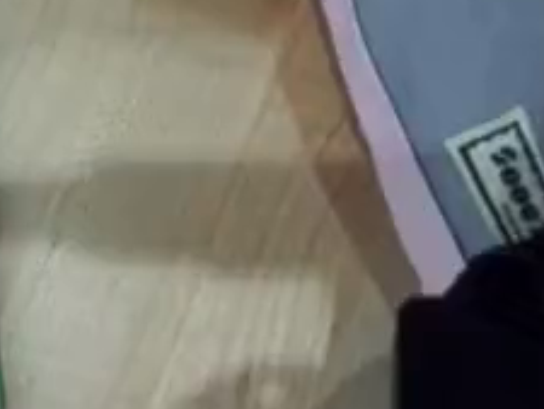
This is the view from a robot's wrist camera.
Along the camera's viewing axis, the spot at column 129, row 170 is 26.0cm out.
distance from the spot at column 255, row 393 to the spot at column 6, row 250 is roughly 8.1cm
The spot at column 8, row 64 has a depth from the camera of 26.4cm.
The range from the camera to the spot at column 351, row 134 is 26.1cm.
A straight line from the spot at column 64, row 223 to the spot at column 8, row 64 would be 4.9cm long.
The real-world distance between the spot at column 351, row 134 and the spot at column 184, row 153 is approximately 4.9cm.
